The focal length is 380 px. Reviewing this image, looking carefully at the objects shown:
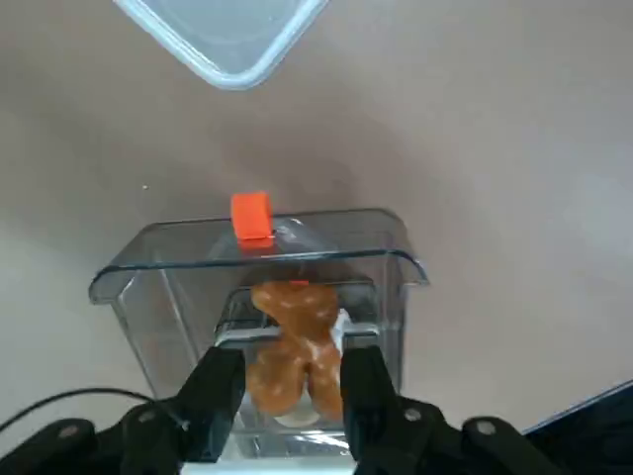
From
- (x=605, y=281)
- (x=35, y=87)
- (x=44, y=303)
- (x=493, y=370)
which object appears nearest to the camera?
(x=35, y=87)

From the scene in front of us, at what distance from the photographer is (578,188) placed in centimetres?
27.2

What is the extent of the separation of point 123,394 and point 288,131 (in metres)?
0.325

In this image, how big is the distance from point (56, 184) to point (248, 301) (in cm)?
16.7

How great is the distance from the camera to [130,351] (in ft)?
1.208

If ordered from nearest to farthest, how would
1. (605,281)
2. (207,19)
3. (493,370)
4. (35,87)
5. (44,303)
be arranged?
1. (207,19)
2. (35,87)
3. (605,281)
4. (44,303)
5. (493,370)

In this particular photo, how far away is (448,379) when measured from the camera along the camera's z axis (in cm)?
37.7

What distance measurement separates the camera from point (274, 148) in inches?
10.37

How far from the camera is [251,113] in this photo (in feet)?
0.826

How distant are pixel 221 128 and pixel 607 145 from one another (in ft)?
0.856

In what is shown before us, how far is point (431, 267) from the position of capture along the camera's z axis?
1.017 ft

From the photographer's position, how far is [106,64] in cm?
23.8

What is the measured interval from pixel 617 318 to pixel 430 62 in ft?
0.917

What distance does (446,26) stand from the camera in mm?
223

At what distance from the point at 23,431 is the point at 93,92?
417 mm

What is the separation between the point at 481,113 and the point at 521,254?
121 mm

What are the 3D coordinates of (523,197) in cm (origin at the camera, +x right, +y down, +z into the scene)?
(14.8, -3.2, 27.7)

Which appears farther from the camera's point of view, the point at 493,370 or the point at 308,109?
the point at 493,370

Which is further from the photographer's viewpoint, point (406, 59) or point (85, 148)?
point (85, 148)

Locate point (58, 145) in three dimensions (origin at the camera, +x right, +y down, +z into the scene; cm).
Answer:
(-18.3, -6.7, 26.6)

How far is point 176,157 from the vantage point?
268 millimetres

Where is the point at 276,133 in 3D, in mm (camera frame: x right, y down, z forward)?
(-29, -73, 258)
